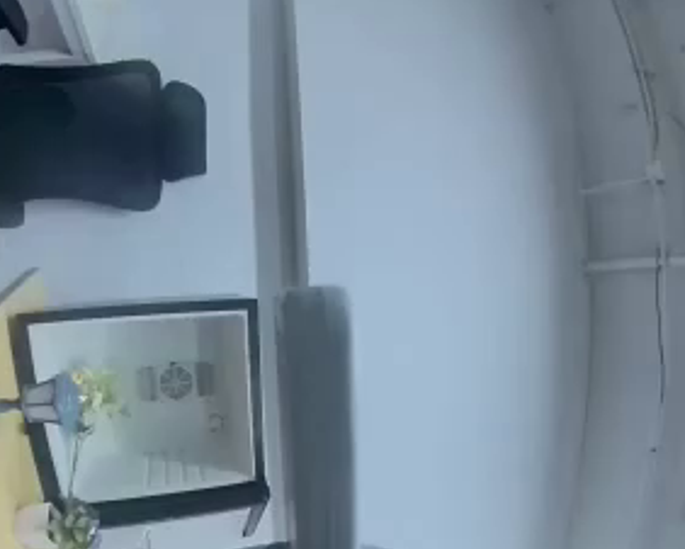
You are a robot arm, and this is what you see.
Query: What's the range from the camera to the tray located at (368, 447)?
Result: This photo doesn't show any tray.
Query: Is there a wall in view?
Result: yes
